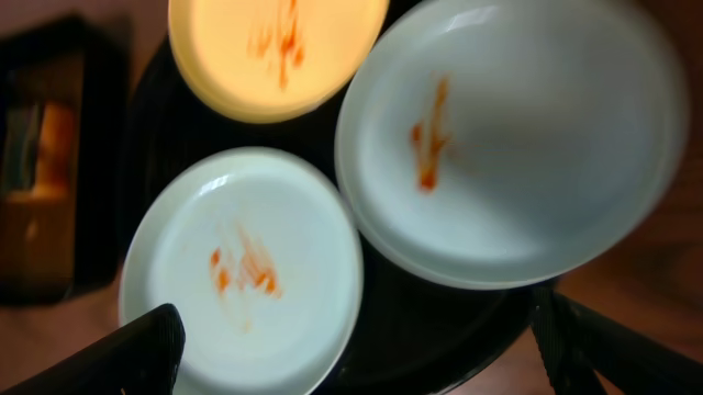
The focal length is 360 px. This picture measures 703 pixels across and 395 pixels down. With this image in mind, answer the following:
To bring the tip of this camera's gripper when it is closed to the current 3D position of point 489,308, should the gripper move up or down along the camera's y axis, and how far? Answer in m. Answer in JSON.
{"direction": "down", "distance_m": 0.036}

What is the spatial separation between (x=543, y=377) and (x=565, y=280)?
60 millimetres

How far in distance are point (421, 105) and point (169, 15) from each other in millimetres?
219

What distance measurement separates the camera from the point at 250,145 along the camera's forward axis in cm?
29.3

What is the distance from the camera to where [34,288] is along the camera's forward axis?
1.131ft

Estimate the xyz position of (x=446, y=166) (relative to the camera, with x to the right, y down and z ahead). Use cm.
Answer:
(6.5, -2.0, 23.5)

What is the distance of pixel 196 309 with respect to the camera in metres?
0.268

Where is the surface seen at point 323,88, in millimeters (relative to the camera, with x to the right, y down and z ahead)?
(-19, -81, 269)

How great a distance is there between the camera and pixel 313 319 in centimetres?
24.3

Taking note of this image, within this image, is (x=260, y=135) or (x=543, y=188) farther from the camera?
(x=260, y=135)

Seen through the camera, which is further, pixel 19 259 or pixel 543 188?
pixel 19 259

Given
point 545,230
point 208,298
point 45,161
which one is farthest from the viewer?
point 45,161

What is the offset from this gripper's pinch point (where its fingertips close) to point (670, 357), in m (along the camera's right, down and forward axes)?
(0.055, -0.007, -0.034)

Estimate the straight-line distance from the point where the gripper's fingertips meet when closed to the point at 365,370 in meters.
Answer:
0.168

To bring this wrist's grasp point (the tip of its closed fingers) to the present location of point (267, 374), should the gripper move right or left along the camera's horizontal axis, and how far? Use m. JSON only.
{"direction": "left", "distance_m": 0.055}

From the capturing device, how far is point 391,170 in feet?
0.804

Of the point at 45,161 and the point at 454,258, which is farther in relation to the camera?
the point at 45,161

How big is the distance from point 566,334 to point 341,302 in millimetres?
171

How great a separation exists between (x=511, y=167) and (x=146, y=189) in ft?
0.979

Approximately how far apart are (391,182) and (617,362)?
0.602ft

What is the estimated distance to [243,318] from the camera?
257 millimetres

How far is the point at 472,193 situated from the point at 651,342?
16.7 cm

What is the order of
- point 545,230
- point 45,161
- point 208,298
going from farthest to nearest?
point 45,161 > point 208,298 > point 545,230

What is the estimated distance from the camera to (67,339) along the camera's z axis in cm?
32.7

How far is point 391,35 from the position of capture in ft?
0.777

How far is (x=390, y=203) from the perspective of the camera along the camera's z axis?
0.243 m

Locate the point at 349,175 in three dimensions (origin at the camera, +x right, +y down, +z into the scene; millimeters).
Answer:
(1, -14, 245)
